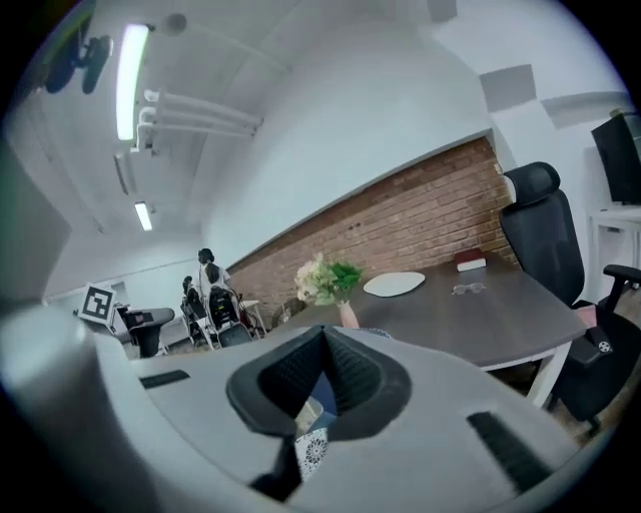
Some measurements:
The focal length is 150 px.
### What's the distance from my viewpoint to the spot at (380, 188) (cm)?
The camera is 100.7 centimeters from the spot at (380, 188).

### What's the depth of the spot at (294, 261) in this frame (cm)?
Roughly 169.5 centimeters from the viewpoint.

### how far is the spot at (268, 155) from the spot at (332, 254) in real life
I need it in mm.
Approximately 1322 millimeters.

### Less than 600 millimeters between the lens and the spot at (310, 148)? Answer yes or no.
No.

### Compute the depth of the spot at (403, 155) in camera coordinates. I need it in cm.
Its depth is about 82.2 centimeters.

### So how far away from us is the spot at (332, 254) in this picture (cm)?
It's about 138.4 centimeters away.

